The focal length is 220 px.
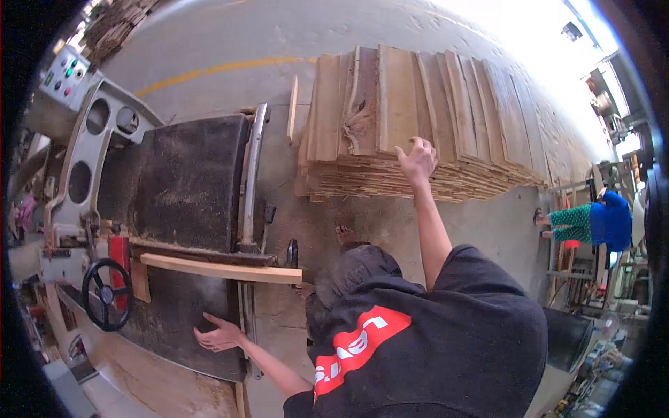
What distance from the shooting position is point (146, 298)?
482 mm

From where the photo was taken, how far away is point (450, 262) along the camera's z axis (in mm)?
318

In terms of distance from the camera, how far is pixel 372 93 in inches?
25.38

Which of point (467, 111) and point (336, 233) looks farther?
point (336, 233)

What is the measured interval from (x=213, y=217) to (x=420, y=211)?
1.792 ft

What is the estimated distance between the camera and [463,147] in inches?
22.31

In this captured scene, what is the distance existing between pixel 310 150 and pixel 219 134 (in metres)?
0.318

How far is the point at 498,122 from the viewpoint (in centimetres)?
55.9

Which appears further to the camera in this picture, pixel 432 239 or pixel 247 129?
pixel 247 129

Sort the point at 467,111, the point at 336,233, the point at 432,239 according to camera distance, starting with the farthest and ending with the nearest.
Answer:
1. the point at 336,233
2. the point at 467,111
3. the point at 432,239

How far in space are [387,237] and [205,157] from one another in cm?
120.5

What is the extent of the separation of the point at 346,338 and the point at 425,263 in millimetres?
241

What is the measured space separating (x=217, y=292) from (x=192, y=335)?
0.184 meters

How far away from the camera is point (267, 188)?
4.694 feet

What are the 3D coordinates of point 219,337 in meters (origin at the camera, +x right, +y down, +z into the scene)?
(-0.328, 0.338, 0.480)

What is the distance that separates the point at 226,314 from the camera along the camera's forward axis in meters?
0.522

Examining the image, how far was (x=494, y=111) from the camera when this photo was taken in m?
0.565

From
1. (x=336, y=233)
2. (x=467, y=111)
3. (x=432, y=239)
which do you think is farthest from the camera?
(x=336, y=233)

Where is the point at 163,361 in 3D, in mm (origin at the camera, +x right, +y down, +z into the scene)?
(-628, 524, 461)

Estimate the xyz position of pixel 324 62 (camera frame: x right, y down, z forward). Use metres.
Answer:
(-0.039, -0.642, 0.710)

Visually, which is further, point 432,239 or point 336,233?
point 336,233

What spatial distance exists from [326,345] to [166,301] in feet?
1.754

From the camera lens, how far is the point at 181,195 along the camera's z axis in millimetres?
536
